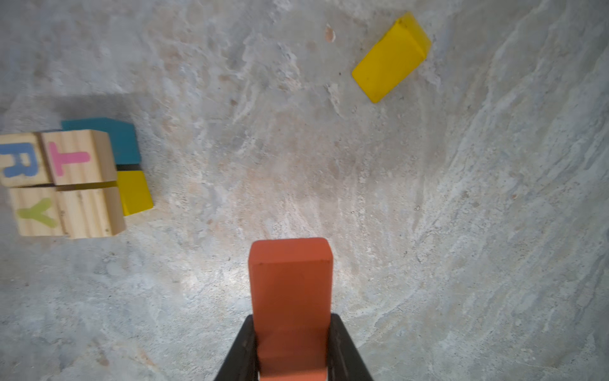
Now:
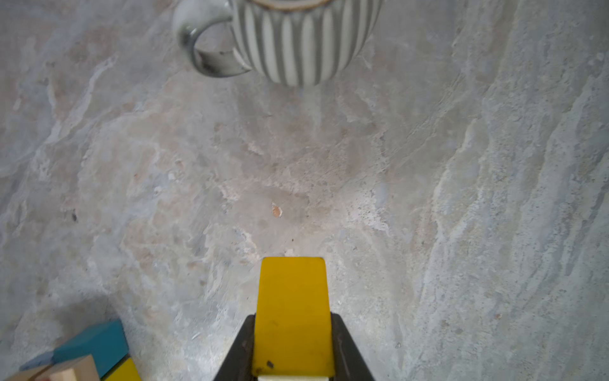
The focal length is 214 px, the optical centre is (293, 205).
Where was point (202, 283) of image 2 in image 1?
[233, 102]
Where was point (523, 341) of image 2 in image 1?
[527, 224]
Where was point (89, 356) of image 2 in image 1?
[105, 133]
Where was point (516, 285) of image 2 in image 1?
[539, 170]
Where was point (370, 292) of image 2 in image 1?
[404, 148]
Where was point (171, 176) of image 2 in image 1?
out of view
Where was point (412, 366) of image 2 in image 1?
[424, 230]
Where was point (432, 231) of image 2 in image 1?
[481, 97]
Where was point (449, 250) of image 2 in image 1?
[491, 120]
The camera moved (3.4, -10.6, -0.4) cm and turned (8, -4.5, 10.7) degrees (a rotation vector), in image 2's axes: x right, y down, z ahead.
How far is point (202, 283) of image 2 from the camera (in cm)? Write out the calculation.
In image 1: (233, 102)
Lens distortion: small, but non-square pixels can throw off triangulation
Estimated depth ≈ 18.6 cm
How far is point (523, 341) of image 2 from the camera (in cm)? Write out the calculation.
In image 1: (527, 224)
Lens distortion: small, but non-square pixels can throw off triangulation
Estimated depth ≈ 17.8 cm
